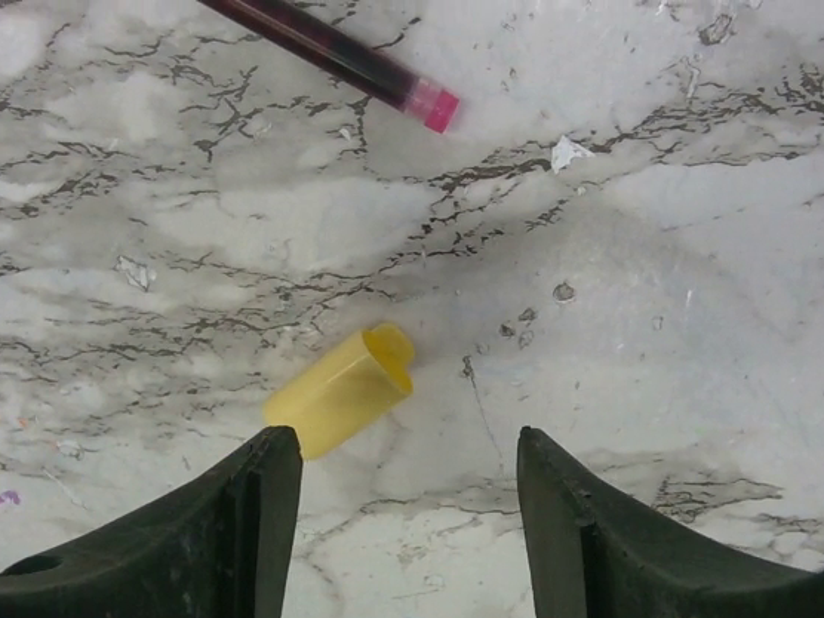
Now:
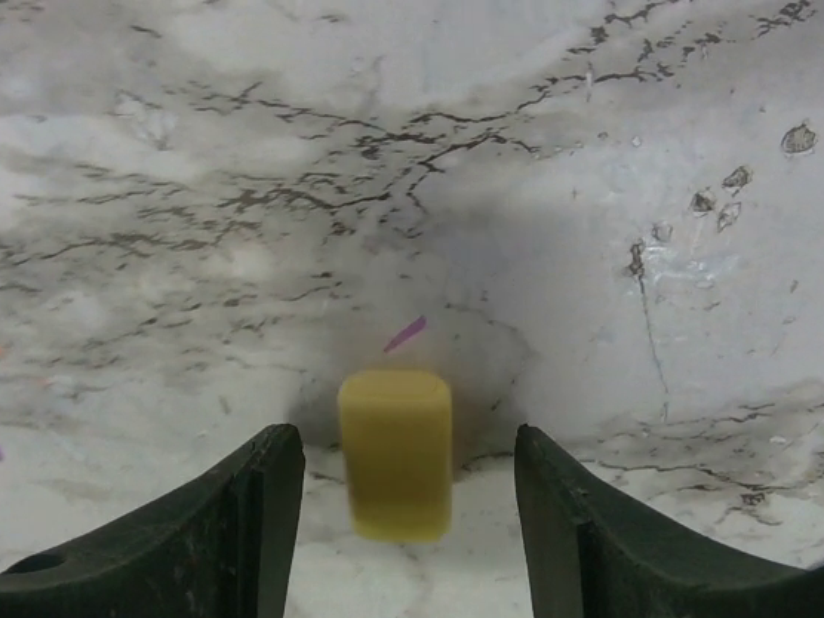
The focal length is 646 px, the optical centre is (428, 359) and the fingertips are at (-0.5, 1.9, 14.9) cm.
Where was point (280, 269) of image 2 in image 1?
[226, 370]
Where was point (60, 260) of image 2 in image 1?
[73, 361]
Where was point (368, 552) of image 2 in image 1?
[294, 575]
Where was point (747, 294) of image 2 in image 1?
[546, 390]
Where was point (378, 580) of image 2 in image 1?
[302, 598]
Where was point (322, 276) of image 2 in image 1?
[254, 374]
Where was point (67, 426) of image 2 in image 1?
[69, 477]
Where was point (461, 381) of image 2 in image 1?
[354, 448]
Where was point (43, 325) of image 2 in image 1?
[58, 405]
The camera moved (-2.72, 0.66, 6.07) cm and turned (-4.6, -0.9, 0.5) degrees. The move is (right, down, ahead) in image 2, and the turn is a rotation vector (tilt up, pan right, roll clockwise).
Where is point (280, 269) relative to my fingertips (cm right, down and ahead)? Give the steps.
Same point in image 1: (226, 370)
Lens distortion: small
With the camera's turn undone = (226, 370) rotated by (4.6, 0.9, -0.5) degrees = (237, 320)
Disparity in y = 320 - 269 = 51 px
Pixels from centre = 320 - 359 = -39 px
Depth = (focal length · move down - pixels from centre · move ahead) / disparity = (646 · 0.66 - (-39) · 6.07) / 51 = (426.36 - (-236.73)) / 51 = 663.09 / 51 = 13.0 cm
Right of the camera = (x - centre x) · depth / focal length = (280 - 428) · 13.0 / 646 = -3.0 cm
Down from the camera = (y - centre y) · depth / focal length = (269 - 359) · 13.0 / 646 = -1.8 cm
From the fingertips = (right, down, depth) - fingertips = (-3.0, -1.8, 13.0) - (-0.5, 1.9, 14.9) = (-2.5, -3.7, -1.9) cm
If I closed now, would that point be between the fingertips? no
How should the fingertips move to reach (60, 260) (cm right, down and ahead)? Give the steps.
Same point in image 1: (73, 361)
Lens distortion: small
With the camera's turn undone = (73, 361) rotated by (4.6, 0.9, -0.5) degrees = (85, 312)
Disparity in y = 312 - 260 = 52 px
Pixels from centre = 312 - 359 = -47 px
Depth = (focal length · move down - pixels from centre · move ahead) / disparity = (646 · 0.66 - (-47) · 6.07) / 52 = (426.36 - (-285.29)) / 52 = 711.65 / 52 = 13.7 cm
Right of the camera = (x - centre x) · depth / focal length = (60 - 428) · 13.7 / 646 = -7.8 cm
Down from the camera = (y - centre y) · depth / focal length = (260 - 359) · 13.7 / 646 = -2.1 cm
From the fingertips = (right, down, depth) - fingertips = (-7.8, -2.1, 13.7) - (-0.5, 1.9, 14.9) = (-7.3, -4.0, -1.2) cm
If I closed now, would that point be between the fingertips? no
